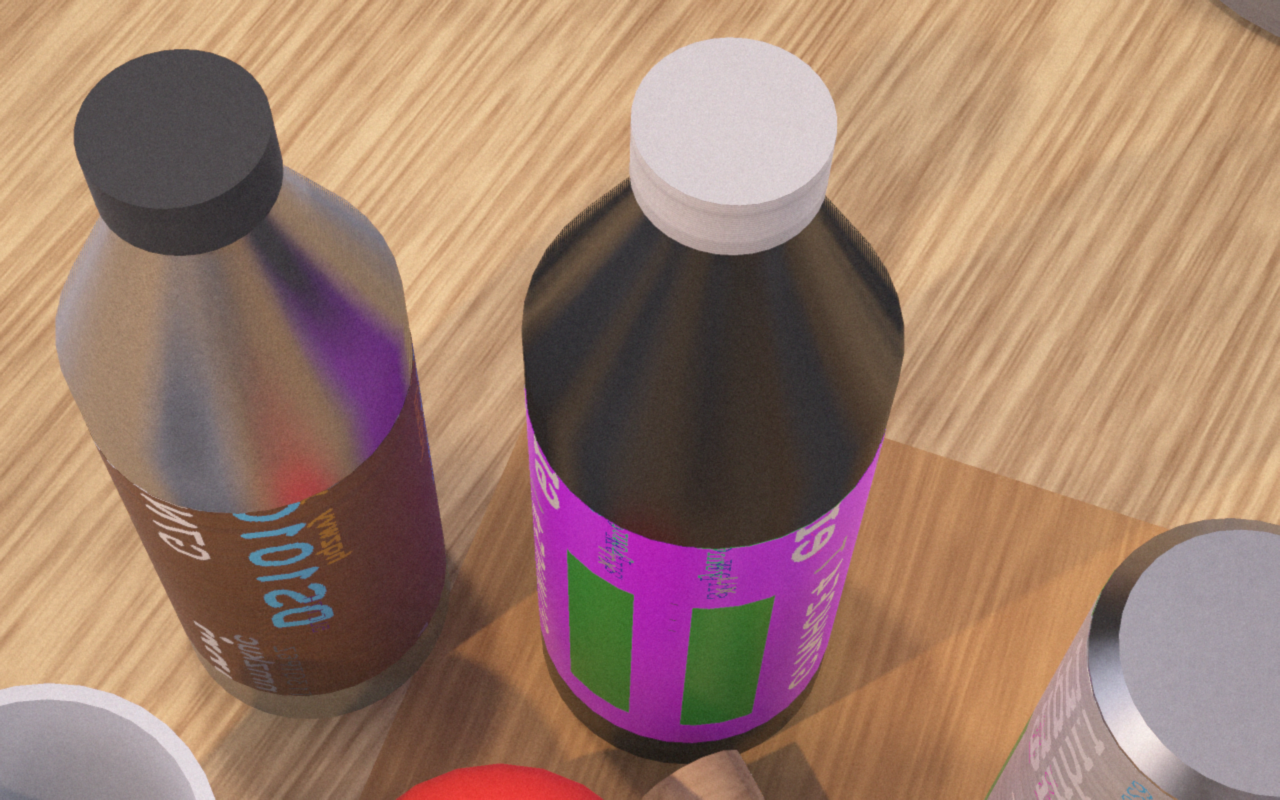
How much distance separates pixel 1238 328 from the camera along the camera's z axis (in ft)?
1.651

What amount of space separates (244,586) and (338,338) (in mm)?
70

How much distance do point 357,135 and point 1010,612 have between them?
0.209 meters

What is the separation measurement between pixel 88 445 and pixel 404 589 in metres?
0.110

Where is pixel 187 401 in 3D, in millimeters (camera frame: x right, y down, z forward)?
(-75, 0, 331)

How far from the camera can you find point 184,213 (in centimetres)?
30.0

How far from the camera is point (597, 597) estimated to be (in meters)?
0.379

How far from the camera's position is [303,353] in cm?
33.3

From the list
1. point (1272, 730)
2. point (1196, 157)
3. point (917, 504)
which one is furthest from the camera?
point (1196, 157)

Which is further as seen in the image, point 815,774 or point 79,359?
point 815,774

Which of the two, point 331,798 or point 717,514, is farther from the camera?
point 331,798

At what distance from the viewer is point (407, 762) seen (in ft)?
1.460

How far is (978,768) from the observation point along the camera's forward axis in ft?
1.466

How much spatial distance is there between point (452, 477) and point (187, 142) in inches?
7.32

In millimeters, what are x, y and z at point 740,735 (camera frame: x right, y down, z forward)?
(22, 73, 435)

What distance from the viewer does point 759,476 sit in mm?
325

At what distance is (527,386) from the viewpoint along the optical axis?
1.131 feet
